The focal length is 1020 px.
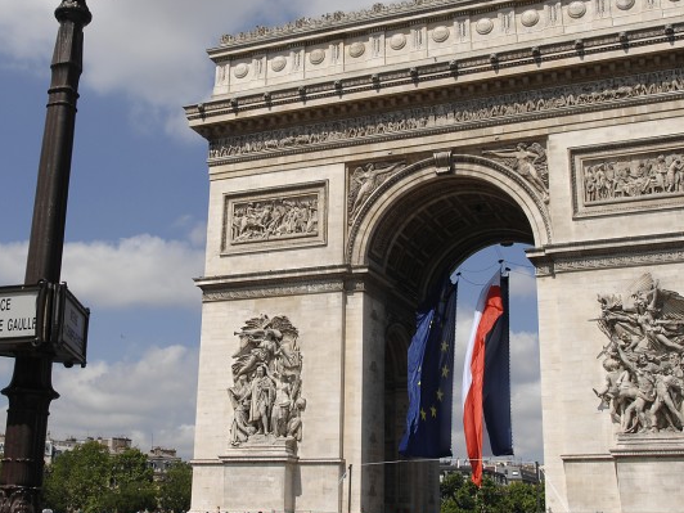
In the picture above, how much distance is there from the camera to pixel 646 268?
26.8m

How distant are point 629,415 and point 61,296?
23.0 m

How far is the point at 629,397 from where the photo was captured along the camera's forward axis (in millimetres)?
25771

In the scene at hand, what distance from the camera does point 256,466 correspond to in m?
28.8

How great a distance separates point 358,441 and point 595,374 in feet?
22.4

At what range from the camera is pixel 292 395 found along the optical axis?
96.5ft

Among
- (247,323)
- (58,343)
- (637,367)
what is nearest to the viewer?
(58,343)

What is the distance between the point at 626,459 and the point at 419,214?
1024cm

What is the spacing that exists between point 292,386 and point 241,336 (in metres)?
2.29

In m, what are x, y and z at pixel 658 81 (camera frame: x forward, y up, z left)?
(27.74, 4.77, -8.63)

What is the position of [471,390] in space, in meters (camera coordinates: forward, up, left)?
(30.61, -3.95, -3.83)

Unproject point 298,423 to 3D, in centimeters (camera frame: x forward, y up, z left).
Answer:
(2922, -472, 122)

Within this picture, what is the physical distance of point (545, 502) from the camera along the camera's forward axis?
88.0 ft

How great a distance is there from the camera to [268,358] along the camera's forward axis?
98.3ft

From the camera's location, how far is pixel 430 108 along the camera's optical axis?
30.4 metres

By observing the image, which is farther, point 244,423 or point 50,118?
point 244,423

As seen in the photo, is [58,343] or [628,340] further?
[628,340]

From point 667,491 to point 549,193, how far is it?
8448 millimetres

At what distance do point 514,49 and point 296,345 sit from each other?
34.8ft

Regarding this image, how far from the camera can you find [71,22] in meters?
5.15

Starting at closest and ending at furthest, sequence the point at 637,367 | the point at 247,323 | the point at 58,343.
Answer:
the point at 58,343, the point at 637,367, the point at 247,323

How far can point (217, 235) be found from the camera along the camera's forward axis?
32.1 meters
